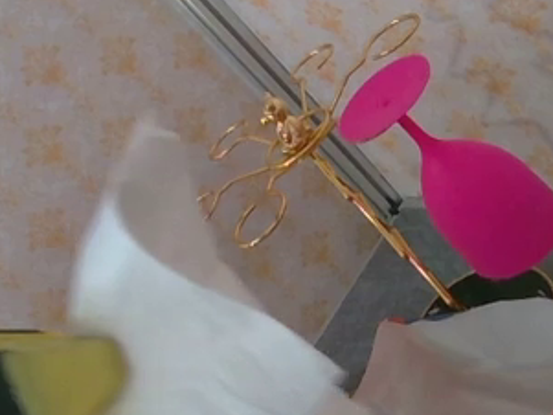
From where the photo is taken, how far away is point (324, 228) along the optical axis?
3.313 feet

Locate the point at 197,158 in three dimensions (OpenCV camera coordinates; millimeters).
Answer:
(-101, -60, 906)

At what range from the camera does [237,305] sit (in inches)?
9.09

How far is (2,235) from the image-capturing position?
0.778 m

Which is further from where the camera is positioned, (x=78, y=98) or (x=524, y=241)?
(x=78, y=98)

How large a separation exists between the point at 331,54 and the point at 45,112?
1.102 feet

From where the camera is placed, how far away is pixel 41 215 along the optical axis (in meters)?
0.801

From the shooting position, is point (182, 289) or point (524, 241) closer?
point (182, 289)

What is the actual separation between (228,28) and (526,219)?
49.0 cm

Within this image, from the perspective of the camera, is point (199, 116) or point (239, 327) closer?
point (239, 327)

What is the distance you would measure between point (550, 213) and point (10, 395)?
44.3cm

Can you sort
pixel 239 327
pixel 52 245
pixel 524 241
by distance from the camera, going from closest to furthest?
pixel 239 327, pixel 524 241, pixel 52 245

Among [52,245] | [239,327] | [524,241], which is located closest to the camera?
[239,327]

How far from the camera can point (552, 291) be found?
0.683 meters

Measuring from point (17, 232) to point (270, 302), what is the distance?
0.351 meters

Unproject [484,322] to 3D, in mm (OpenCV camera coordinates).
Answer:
(104, 58, 373)

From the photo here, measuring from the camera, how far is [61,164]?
813mm

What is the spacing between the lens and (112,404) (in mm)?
225

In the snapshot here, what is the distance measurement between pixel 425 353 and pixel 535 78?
1.279ft

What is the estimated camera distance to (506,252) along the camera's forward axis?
1.790 ft

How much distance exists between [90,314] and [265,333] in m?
0.060

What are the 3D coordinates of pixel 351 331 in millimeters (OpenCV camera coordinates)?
(89, 151, 876)

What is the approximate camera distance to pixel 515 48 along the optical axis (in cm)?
68.5
